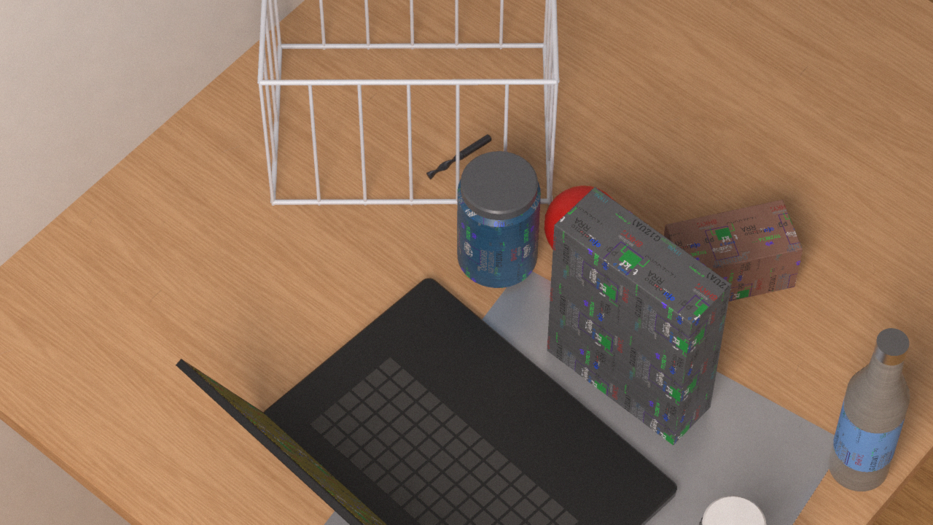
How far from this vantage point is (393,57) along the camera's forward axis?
2747 millimetres

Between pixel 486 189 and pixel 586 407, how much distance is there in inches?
9.45

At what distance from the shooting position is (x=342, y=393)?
2491 mm

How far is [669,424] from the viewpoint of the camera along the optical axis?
244.8cm

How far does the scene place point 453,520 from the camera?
2411 millimetres

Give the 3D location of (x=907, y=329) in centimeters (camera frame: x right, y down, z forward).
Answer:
(45.3, 6.9, 255.3)

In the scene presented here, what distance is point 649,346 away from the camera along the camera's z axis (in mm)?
2370

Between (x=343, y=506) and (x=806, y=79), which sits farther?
(x=806, y=79)

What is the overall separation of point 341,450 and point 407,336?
147 millimetres

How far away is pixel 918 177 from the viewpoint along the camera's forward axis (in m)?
2.66

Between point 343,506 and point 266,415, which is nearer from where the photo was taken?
point 343,506

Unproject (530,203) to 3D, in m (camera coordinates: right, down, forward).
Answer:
(0.064, -0.059, 2.475)

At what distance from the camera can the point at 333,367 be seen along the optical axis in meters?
2.51

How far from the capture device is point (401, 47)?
2.75 m

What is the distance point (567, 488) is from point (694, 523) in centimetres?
12.8

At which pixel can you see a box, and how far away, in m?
(744, 247), 2.522 m

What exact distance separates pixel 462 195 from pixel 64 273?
43.5 centimetres
